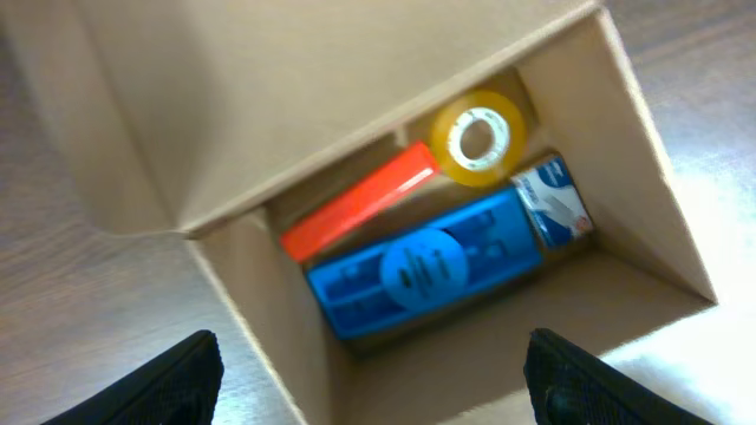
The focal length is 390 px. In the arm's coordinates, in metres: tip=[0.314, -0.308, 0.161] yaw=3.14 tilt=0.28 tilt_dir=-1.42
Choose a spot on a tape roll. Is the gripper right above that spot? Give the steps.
Tape roll: pixel (478, 155)
Going straight down, the gripper lands at: (388, 221)
Error right in the image ≈ 0.056 m
Error up in the image ≈ 0.045 m
Image right, in the arm's axes = (cos(yaw), sin(yaw)) = (cos(3.14), sin(3.14)) = (-1.000, 0.002)
Image up, in the arm's axes = (-sin(yaw), cos(yaw)) = (-0.002, -1.000)
Move = error right · image right + error up · image up = 0.056 · (-1.000, 0.002) + 0.045 · (-0.002, -1.000) = (-0.056, -0.045) m
New position = tip + move = (0.314, -0.308) + (-0.056, -0.045) = (0.258, -0.353) m
Length of the move = √((-0.056)² + (-0.045)²) = 0.072 m
Lined up (within 0.02 m)? 0.072 ≥ 0.02, so no
